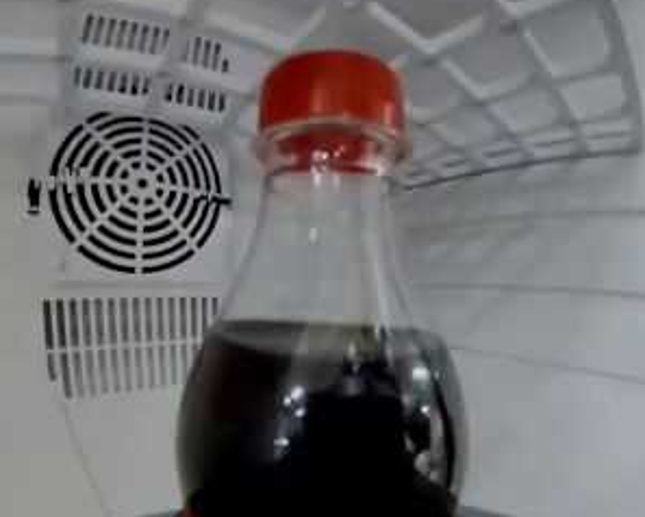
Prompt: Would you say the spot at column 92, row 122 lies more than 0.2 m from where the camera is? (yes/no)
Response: no

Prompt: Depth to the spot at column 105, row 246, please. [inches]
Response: 5.0 in

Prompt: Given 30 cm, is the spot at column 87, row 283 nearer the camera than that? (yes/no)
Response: yes

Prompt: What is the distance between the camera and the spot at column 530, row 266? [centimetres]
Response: 16.5 cm

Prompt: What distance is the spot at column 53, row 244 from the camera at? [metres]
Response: 0.116 m

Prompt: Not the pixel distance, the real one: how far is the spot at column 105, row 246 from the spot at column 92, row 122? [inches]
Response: 2.1 in

